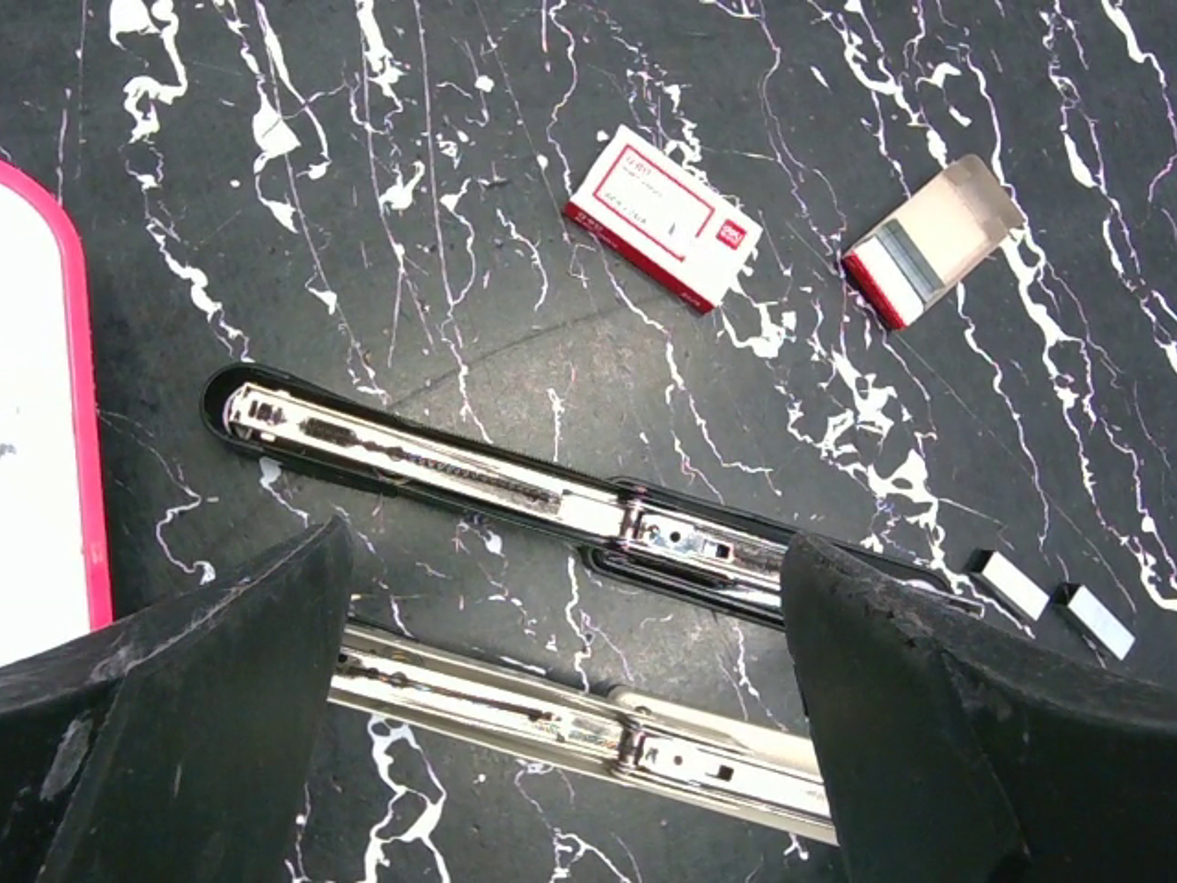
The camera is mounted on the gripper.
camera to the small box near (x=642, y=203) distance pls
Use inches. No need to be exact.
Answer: It's about 12 inches away.
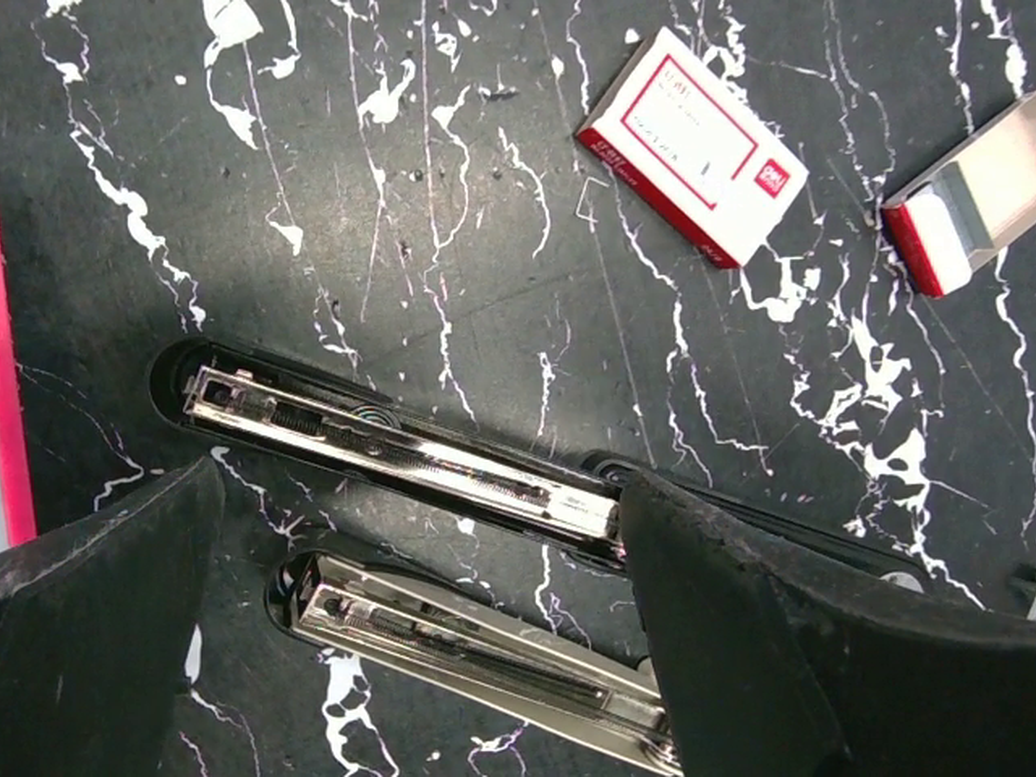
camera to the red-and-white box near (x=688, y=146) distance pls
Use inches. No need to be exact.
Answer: It's about 8 inches away.
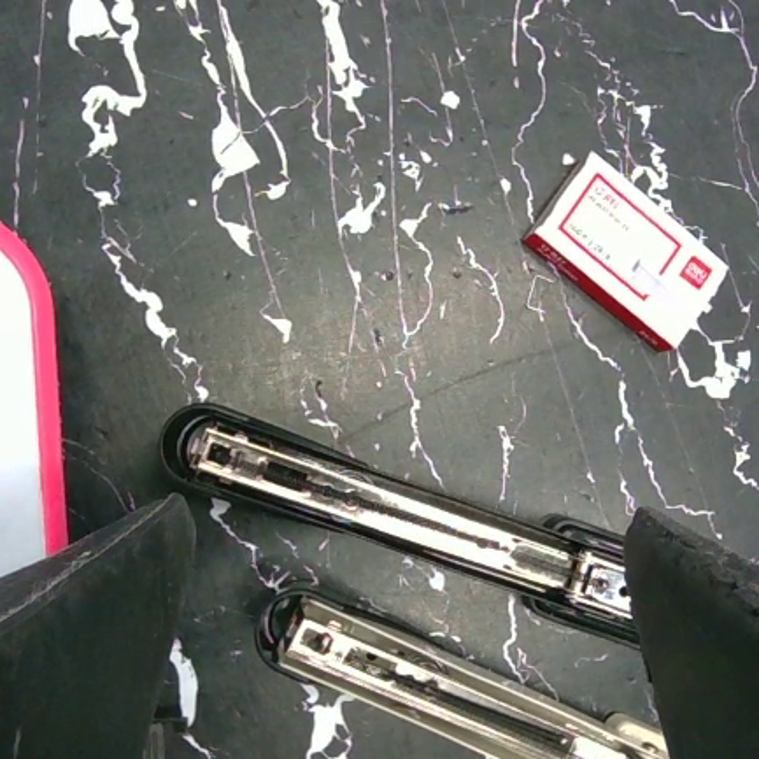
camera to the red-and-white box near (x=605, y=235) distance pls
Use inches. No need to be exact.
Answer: It's about 11 inches away.
